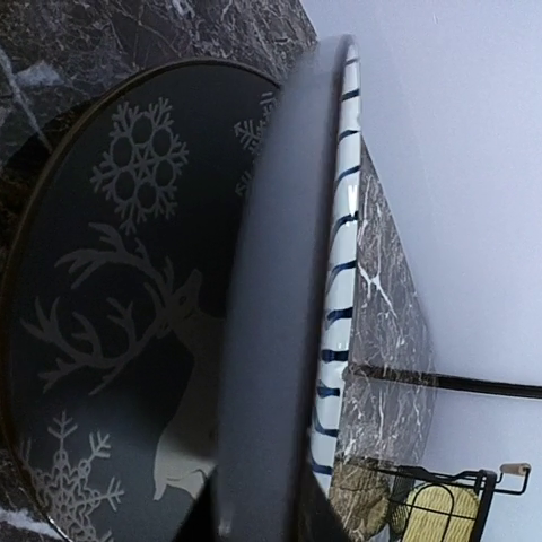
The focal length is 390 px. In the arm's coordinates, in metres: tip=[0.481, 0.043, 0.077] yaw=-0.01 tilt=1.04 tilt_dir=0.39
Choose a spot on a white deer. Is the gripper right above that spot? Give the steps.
White deer: at (185, 448)
Where the gripper would land: (146, 432)
Error right in the picture ≈ 0.016 m
Error up in the picture ≈ -0.014 m
Picture right, in the arm's axes = (cos(yaw), sin(yaw)) = (cos(-0.01), sin(-0.01)) = (1.000, -0.010)
Picture up, in the arm's axes = (-sin(yaw), cos(yaw)) = (0.010, 1.000)
Move = error right · picture right + error up · picture up = 0.016 · (1.000, -0.010) + (-0.014) · (0.010, 1.000) = (0.016, -0.014) m
Target = tip + move = (0.481, 0.043) + (0.016, -0.014) = (0.497, 0.029) m
Length of the move = √(0.016² + (-0.014)²) = 0.021 m
Lined up (within 0.02 m)? 0.021 ≥ 0.02, so no
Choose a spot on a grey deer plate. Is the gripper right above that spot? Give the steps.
Grey deer plate: at (110, 324)
Where the gripper would land: (146, 432)
Error right in the picture ≈ -0.009 m
Error up in the picture ≈ 0.038 m
Picture right, in the arm's axes = (cos(yaw), sin(yaw)) = (cos(-0.01), sin(-0.01)) = (1.000, -0.010)
Picture up, in the arm's axes = (-sin(yaw), cos(yaw)) = (0.010, 1.000)
Move = error right · picture right + error up · picture up = -0.009 · (1.000, -0.010) + 0.038 · (0.010, 1.000) = (-0.009, 0.038) m
Target = tip + move = (0.481, 0.043) + (-0.009, 0.038) = (0.472, 0.081) m
Length of the move = √((-0.009)² + 0.038²) = 0.039 m
Lined up (within 0.02 m)? 0.039 ≥ 0.02, so no
